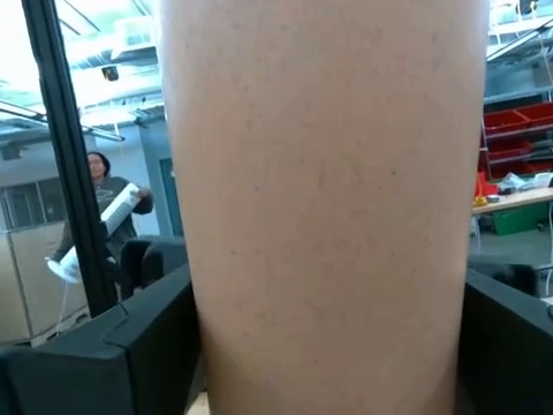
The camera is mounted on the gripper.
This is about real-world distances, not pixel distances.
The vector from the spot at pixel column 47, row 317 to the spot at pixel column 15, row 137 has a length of 214.1 cm.
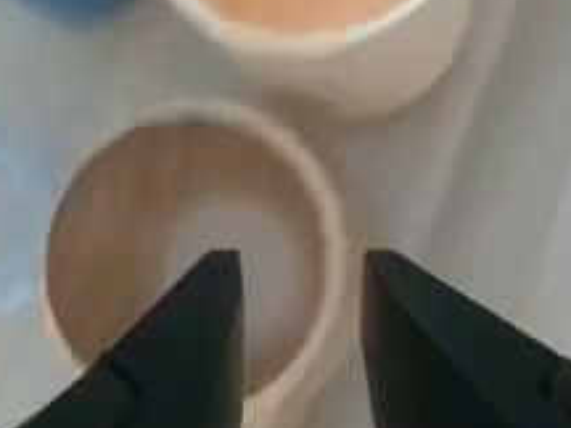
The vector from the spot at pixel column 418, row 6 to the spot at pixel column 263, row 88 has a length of 10.2 cm.
